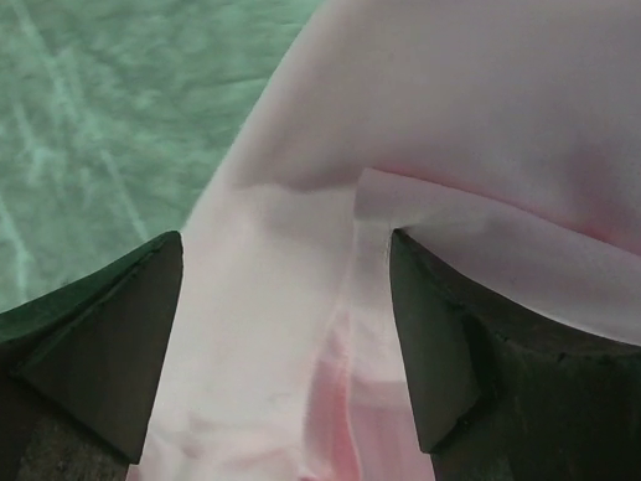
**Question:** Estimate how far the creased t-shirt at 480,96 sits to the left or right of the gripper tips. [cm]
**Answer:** Right: 4.8 centimetres.

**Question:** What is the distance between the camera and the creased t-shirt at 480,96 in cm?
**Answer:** 11.7 centimetres.

